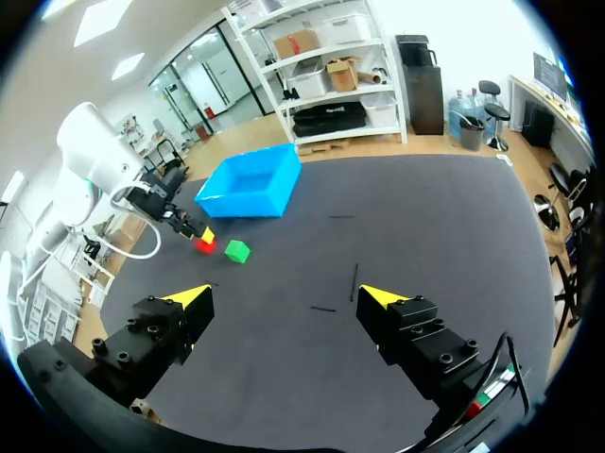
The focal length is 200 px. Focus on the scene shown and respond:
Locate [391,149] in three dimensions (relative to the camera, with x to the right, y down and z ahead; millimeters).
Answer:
(862, -610, 1502)

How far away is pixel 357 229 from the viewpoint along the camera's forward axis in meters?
0.316

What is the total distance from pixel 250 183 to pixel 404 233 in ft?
1.320

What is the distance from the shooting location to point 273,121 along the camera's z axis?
9.568ft

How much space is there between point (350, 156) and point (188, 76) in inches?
149.80

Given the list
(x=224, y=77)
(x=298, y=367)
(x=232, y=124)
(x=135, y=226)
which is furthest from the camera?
(x=232, y=124)

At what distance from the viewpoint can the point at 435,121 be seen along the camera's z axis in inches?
52.13

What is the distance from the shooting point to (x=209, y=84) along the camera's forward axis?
307.8 centimetres

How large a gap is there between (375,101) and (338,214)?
5.560 ft

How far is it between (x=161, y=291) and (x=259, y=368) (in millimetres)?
326

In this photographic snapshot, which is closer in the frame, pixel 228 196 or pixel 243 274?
pixel 243 274

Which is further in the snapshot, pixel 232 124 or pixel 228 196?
pixel 232 124

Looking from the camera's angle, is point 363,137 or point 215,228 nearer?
point 215,228

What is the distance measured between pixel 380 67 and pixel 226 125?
3247 millimetres

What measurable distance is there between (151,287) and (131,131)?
453.5 centimetres

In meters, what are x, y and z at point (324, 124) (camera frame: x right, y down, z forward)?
(0.306, -0.900, 1.706)

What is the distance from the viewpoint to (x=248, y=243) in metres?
0.393

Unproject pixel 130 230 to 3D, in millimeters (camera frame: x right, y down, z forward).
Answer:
(-2740, 182, 2599)

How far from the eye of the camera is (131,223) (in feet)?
8.742

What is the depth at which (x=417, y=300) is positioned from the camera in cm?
7.2

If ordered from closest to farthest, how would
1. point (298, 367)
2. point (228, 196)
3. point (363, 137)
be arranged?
point (298, 367)
point (228, 196)
point (363, 137)

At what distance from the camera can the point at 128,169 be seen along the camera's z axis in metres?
0.237

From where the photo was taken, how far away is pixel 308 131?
1.811 m
